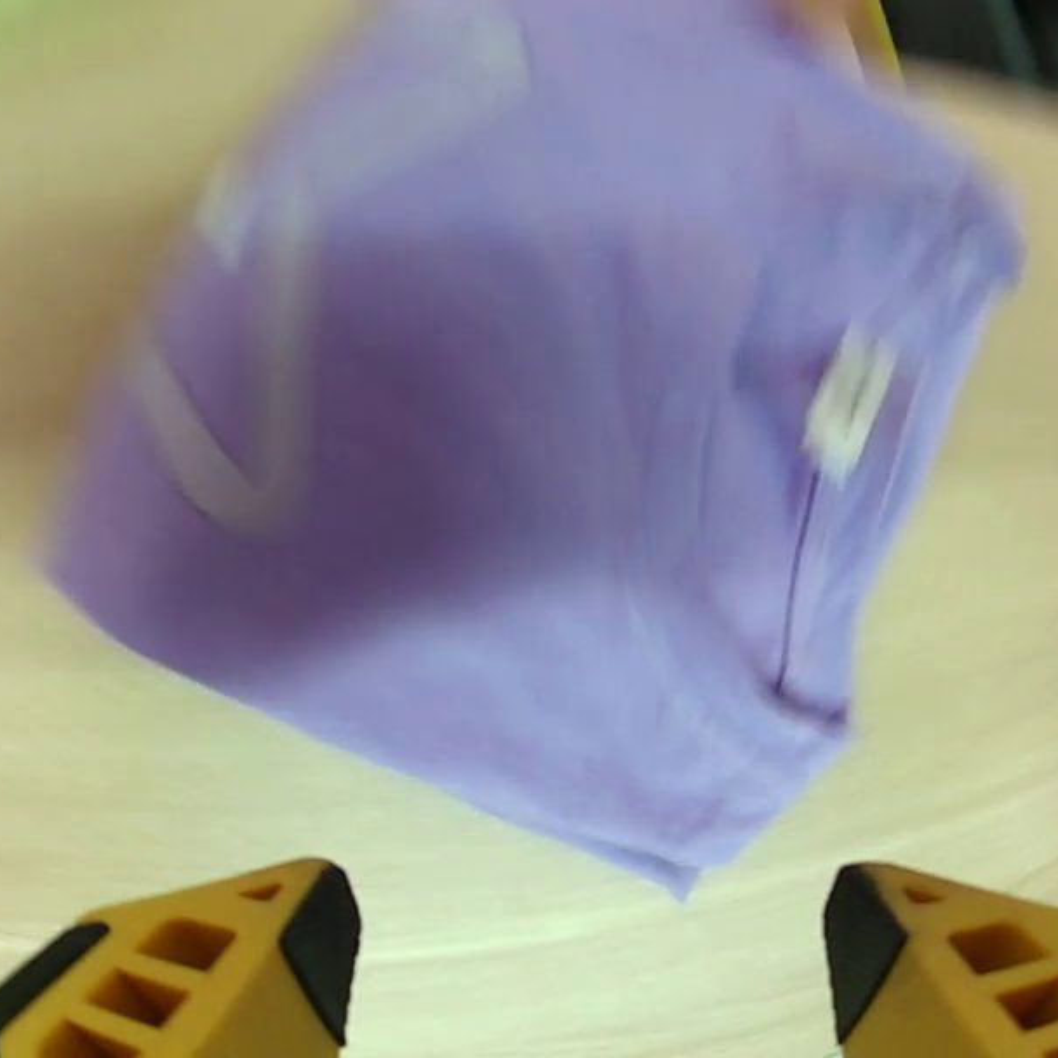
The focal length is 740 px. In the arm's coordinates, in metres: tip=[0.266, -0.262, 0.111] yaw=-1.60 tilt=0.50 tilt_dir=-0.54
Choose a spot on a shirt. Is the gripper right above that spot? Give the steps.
Shirt: pixel (573, 437)
Spot straight below the gripper: (486, 705)
Gap right in the picture: about 0.023 m
Gap up in the picture: about 0.071 m
Picture right, in the arm's axes = (cos(yaw), sin(yaw)) = (cos(-1.60), sin(-1.60)) = (-0.029, -1.000)
Picture up, in the arm's axes = (-sin(yaw), cos(yaw)) = (1.000, -0.029)
Move = gap right * picture right + gap up * picture up = 0.023 * (-0.029, -1.000) + 0.071 * (1.000, -0.029) = (0.070, -0.025) m
New position = tip + move = (0.266, -0.262) + (0.070, -0.025) = (0.336, -0.287) m
Length of the move = sqrt(0.070^2 + (-0.025)^2) = 0.074 m
Lined up (within 0.02 m)? 0.074 >= 0.02, so no
